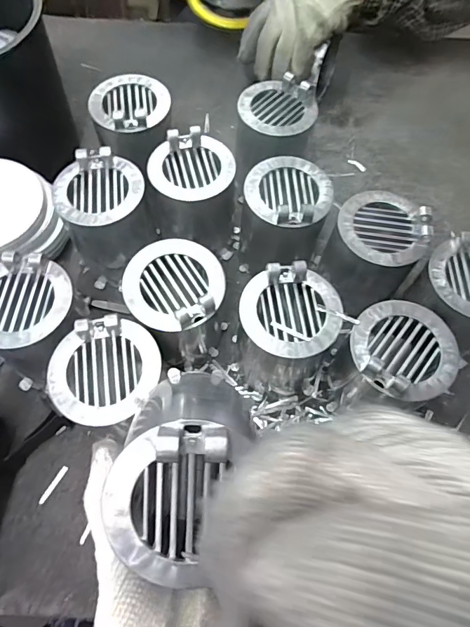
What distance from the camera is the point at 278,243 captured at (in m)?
0.461

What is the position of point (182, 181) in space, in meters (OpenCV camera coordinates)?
(-0.052, -0.132, 0.435)

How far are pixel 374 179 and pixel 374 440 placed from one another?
0.523 meters

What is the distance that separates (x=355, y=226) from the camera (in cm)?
41.6

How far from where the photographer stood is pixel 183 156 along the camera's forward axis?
45.1 cm

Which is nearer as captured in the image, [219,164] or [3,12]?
[219,164]

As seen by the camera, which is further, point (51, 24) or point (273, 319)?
point (51, 24)

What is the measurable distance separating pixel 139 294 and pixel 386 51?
63.6cm

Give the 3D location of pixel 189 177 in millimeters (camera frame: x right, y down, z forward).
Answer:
(-46, -137, 439)

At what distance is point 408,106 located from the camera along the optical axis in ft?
2.128

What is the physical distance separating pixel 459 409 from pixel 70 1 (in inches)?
90.95

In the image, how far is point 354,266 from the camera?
16.12 inches

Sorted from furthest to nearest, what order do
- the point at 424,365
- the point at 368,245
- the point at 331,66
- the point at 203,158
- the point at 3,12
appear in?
the point at 331,66 → the point at 3,12 → the point at 203,158 → the point at 368,245 → the point at 424,365

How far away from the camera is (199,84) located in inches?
26.77

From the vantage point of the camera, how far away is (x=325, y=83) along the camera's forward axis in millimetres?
651

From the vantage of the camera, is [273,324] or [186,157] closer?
[273,324]

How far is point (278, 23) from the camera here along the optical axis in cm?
55.7

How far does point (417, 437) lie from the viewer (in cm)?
12.9

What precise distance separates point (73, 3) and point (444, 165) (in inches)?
80.66

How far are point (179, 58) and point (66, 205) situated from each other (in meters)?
0.423

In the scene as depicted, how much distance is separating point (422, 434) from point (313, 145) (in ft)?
1.816

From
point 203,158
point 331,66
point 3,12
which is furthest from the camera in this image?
point 331,66

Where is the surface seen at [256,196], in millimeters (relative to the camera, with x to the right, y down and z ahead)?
(21, -115, 426)
